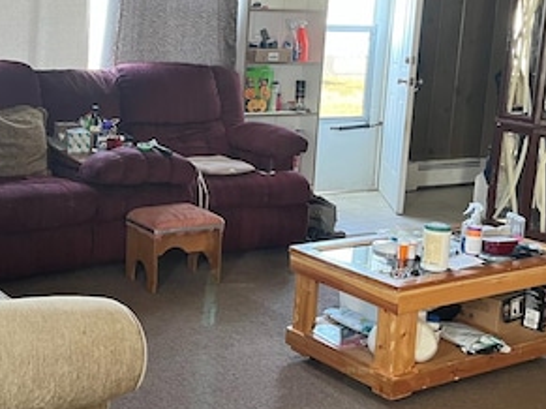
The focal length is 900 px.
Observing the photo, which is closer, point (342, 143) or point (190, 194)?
point (190, 194)

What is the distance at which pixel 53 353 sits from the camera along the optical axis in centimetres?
183

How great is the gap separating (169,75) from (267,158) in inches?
29.1

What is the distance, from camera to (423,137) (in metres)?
6.88

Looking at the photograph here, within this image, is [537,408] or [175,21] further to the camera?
[175,21]

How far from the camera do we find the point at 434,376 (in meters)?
3.24

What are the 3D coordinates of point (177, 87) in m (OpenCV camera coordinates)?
(-0.55, -0.67, 5.12)

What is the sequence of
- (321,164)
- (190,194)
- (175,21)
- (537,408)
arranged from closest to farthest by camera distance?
(537,408), (190,194), (175,21), (321,164)

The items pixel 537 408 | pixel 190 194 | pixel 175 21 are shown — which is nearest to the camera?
pixel 537 408

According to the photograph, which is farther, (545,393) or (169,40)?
(169,40)

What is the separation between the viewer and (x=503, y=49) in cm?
703

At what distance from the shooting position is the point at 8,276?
4018mm

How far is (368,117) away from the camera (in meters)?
6.71

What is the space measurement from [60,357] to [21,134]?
105 inches

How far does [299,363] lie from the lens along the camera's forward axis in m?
3.45

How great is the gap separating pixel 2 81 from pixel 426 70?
3423 mm

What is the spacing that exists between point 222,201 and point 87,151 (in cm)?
74

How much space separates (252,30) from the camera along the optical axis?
5.74m

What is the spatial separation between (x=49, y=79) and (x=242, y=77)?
1416 millimetres

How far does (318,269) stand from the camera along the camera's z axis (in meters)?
3.29

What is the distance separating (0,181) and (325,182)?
2924 millimetres

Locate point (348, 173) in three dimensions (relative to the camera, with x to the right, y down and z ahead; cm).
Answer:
(53, -23, 666)

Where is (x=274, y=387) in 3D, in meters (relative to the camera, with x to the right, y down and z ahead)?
(0.00, 0.64, 3.21)
